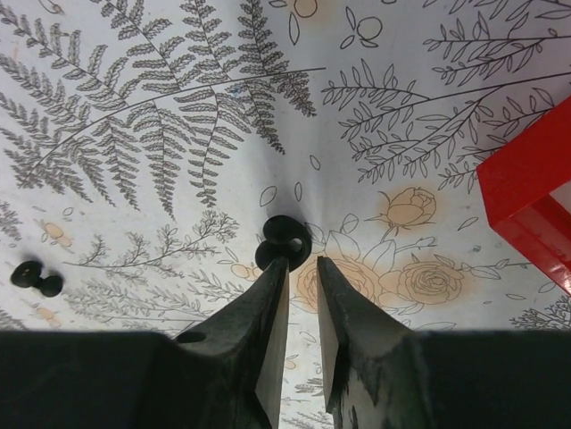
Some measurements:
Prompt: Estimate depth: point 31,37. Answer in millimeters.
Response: 144 mm

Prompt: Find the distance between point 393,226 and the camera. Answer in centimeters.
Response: 15.0 cm

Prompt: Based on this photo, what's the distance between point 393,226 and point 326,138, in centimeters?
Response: 4.4 cm

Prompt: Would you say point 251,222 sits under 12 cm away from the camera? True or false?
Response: False

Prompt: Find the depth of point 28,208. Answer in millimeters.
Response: 204 mm

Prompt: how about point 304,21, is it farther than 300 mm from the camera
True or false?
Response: False

